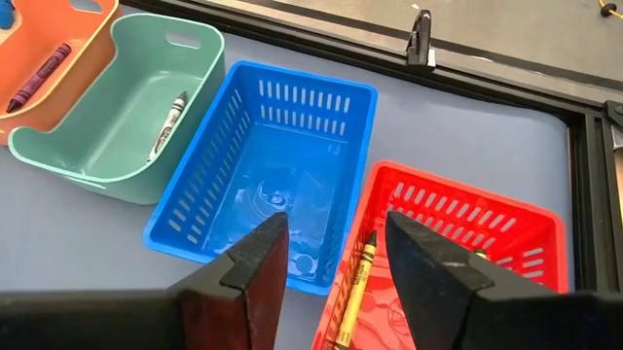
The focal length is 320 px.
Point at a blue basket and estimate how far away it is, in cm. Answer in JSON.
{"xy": [268, 166], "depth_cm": 26.2}
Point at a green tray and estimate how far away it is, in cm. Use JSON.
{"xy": [128, 107], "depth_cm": 28.4}
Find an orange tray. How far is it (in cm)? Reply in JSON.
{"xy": [40, 39], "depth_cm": 30.5}
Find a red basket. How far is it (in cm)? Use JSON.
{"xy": [467, 233], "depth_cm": 21.7}
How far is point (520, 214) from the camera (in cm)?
18.8
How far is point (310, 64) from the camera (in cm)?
32.6
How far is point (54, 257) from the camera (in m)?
0.225
